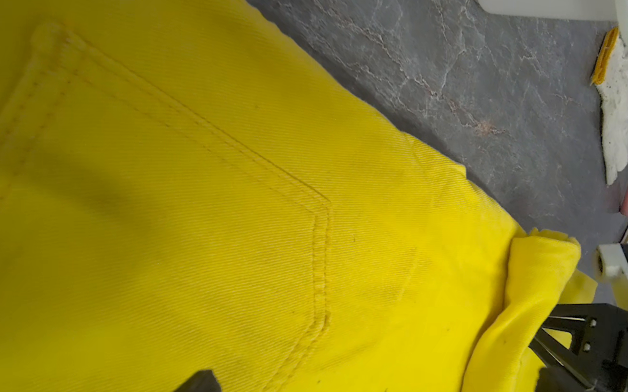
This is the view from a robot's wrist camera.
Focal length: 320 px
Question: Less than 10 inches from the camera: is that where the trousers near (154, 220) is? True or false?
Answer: true

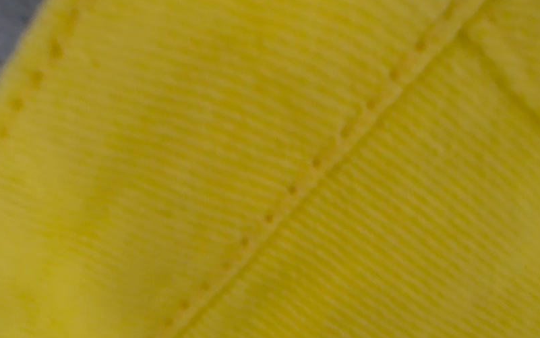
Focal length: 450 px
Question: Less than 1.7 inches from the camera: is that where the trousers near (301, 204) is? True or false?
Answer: false

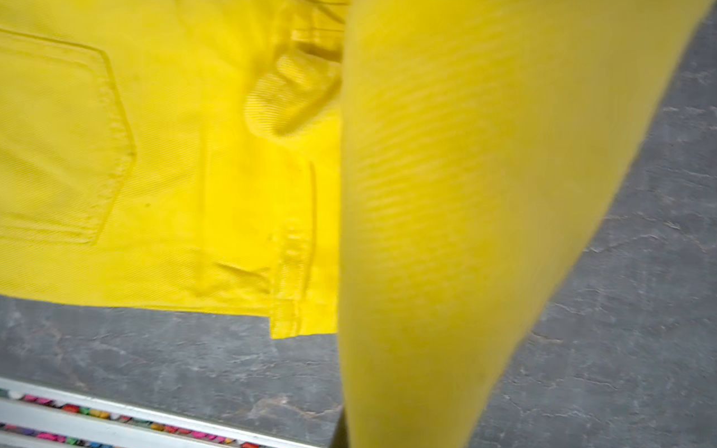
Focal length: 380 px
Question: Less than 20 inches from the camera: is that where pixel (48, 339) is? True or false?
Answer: true

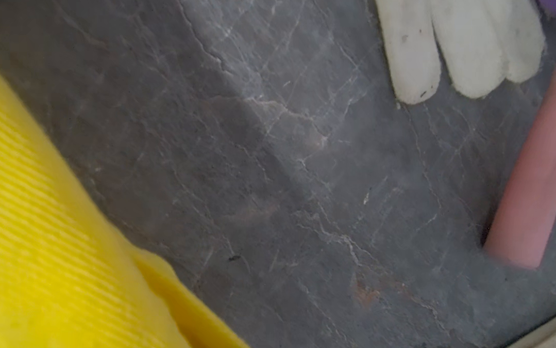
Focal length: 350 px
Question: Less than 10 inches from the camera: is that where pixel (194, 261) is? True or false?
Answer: true

